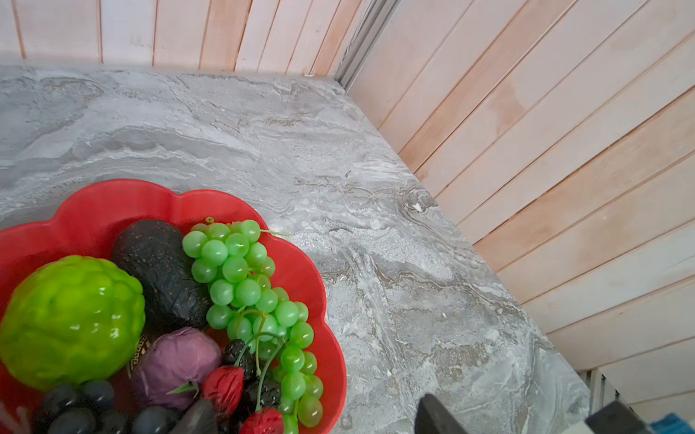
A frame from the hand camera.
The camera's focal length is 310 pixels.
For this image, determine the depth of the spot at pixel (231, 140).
approx. 16.0 inches
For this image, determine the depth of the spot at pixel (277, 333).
approx. 9.2 inches
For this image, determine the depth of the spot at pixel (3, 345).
approx. 5.8 inches
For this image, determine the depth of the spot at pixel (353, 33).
approx. 26.9 inches
